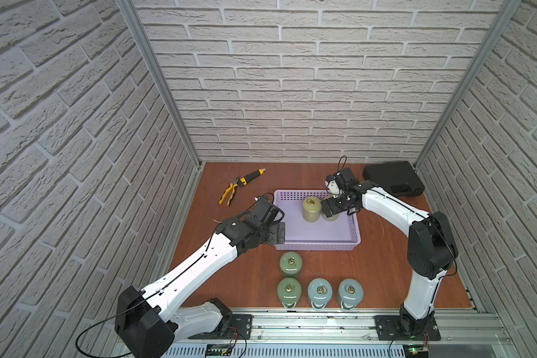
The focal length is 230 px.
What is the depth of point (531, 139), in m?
0.660
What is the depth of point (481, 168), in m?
0.838
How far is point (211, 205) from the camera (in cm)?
105.7
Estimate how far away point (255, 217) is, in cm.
59.0
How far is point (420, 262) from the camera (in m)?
0.516
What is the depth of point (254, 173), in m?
1.169
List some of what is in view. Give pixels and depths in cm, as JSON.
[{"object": "yellow black utility knife", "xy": [243, 181], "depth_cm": 112.8}, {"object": "yellow black pliers", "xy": [233, 184], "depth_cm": 111.4}]
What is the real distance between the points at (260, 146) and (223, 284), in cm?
66.4
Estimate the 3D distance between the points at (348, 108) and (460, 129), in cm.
46.7
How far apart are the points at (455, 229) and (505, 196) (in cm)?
28.1
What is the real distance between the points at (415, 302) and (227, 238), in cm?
52.7
